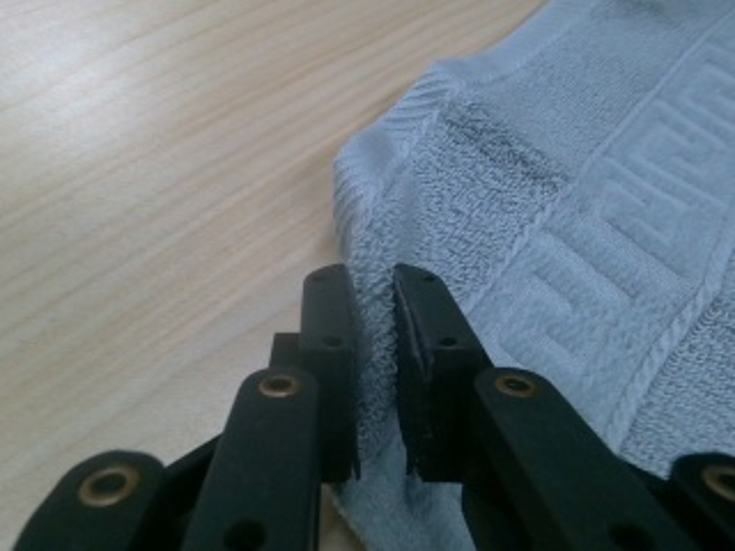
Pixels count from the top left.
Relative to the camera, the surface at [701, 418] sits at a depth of 10.9 centimeters.
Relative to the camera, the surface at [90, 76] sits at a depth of 14.8 centimeters.
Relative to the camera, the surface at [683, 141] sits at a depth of 18.6 centimeters.
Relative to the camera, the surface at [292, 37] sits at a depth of 17.6 centimeters.
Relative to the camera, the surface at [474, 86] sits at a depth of 17.4 centimeters.
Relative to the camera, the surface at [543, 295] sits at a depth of 12.1 centimeters.
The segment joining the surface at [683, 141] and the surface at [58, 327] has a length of 20.6 centimeters.
